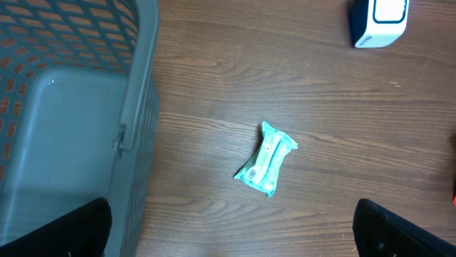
Prompt: What is the projected distance from the fingertips to the teal packet along the approach direction? Reply in plain English.
Response: The teal packet lies ahead of the gripper tips, along the gripper axis, by 0.290 metres.

Prompt: Relative to where the hand is now, is the teal packet left or right? Reply in plain English.
Response: Compared with the jaws, the teal packet is off to the right.

